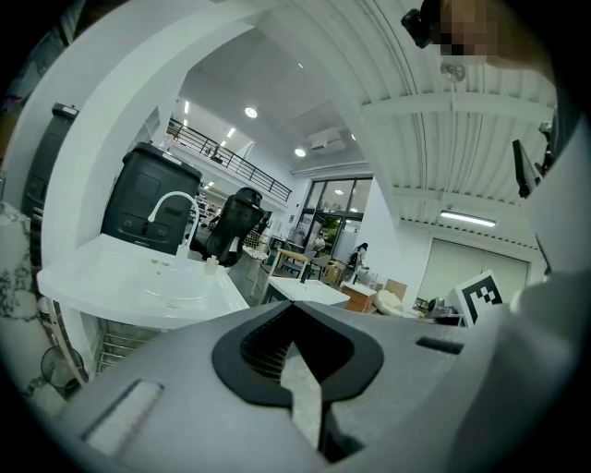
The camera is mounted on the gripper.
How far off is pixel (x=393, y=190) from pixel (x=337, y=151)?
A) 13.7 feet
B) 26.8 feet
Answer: A) 13.7 feet
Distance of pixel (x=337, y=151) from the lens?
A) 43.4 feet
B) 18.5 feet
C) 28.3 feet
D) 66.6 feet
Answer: B) 18.5 feet
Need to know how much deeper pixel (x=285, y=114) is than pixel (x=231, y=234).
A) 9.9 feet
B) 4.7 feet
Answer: A) 9.9 feet
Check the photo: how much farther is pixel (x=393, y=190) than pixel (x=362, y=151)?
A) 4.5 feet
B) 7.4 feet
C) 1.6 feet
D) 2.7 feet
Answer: D) 2.7 feet
